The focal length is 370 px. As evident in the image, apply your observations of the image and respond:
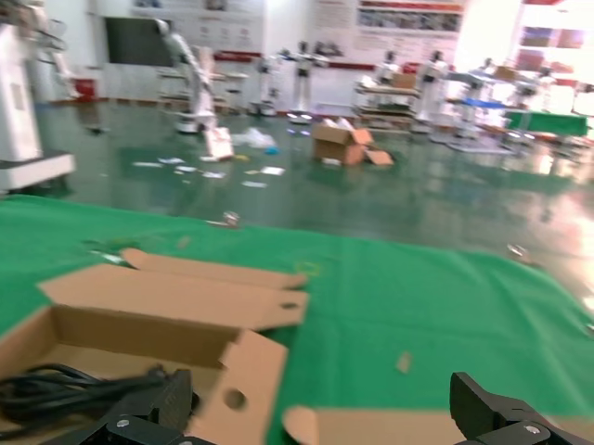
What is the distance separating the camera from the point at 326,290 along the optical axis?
1.920ft

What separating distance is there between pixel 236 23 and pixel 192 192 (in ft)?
12.94

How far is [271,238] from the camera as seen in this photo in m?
0.74

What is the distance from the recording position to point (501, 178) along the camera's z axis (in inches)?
161.75

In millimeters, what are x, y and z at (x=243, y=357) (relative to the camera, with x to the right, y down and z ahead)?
(-53, 127, 348)

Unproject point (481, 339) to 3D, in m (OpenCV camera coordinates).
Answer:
(0.254, 0.161, 0.503)

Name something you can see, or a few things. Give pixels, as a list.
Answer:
- cord (56, 386)

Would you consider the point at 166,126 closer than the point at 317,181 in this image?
No

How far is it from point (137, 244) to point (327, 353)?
416 millimetres

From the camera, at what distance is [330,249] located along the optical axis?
0.71 metres

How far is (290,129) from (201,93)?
1471mm

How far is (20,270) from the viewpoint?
56.0 centimetres

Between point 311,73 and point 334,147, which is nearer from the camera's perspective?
point 334,147

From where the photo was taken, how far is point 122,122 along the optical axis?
5.38 metres

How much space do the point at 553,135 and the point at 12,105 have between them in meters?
6.67

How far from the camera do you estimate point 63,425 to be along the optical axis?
1.095 feet

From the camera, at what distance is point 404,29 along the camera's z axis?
5548 millimetres
